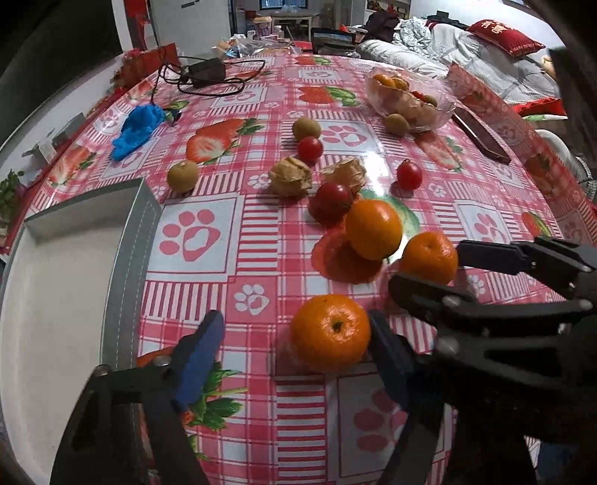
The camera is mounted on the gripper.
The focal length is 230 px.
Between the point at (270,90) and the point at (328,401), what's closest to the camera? The point at (328,401) is in front.
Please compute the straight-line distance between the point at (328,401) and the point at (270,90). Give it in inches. ~14.5 inches
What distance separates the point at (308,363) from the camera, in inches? Estimated at 3.6 inches.
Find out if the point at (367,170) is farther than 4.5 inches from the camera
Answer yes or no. Yes.
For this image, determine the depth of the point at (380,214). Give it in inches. It's roughly 4.7 inches from the lens.
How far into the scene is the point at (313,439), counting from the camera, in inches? About 3.5 inches.
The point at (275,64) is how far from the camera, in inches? The depth is 14.7 inches.
